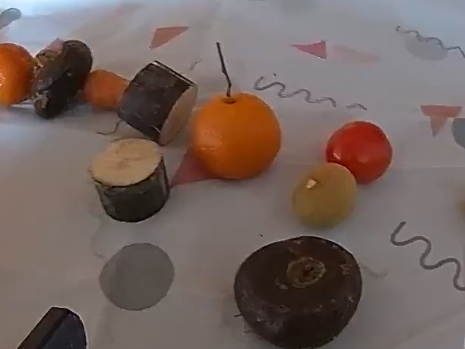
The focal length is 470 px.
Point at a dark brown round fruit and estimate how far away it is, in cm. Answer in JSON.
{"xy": [295, 288], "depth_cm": 15.3}
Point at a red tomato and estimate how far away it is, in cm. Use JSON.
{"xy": [359, 147], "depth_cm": 20.5}
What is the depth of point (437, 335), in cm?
16.0
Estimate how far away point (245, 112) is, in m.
0.20
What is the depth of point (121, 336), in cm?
16.0
